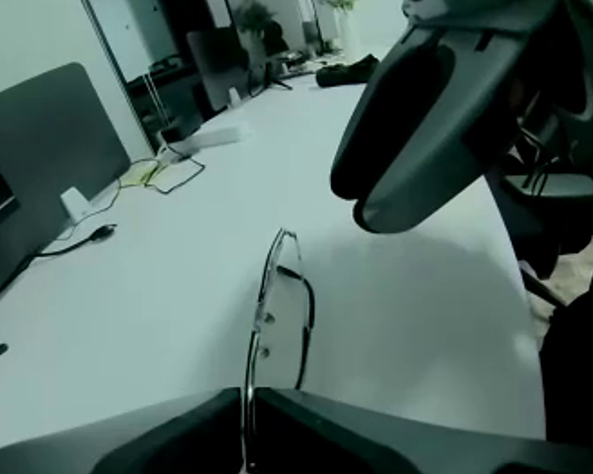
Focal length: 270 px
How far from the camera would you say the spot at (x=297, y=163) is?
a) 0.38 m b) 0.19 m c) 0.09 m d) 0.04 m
a
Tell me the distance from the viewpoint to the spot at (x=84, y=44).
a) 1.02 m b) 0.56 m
b
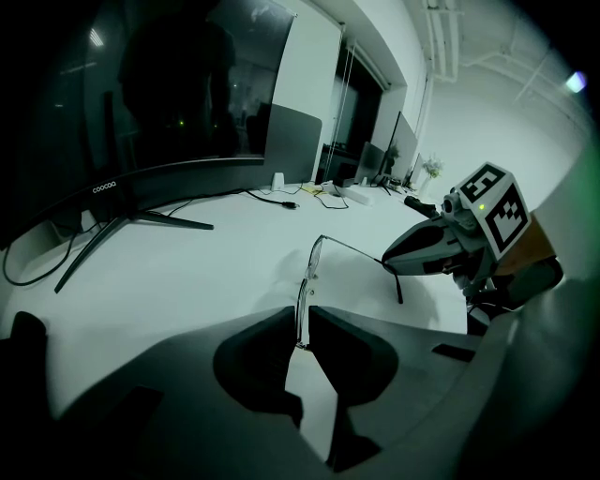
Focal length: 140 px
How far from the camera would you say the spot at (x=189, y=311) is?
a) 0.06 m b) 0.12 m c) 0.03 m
b
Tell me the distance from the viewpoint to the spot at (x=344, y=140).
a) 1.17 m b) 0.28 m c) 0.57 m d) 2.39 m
a
